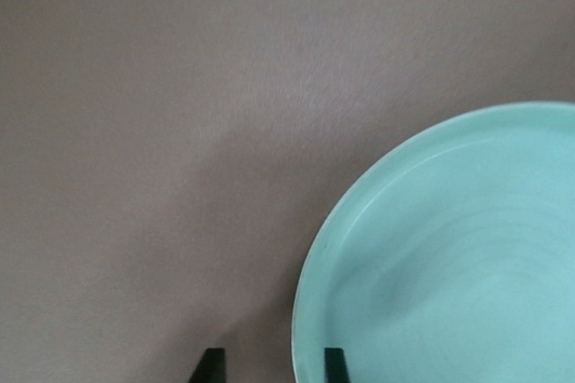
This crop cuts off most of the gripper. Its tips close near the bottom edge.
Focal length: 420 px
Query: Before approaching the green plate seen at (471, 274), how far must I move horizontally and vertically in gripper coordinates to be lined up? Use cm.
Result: Right: 8.4 centimetres, then up: 3.5 centimetres.
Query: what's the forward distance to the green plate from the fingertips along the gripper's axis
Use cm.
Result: Approx. 1.5 centimetres.
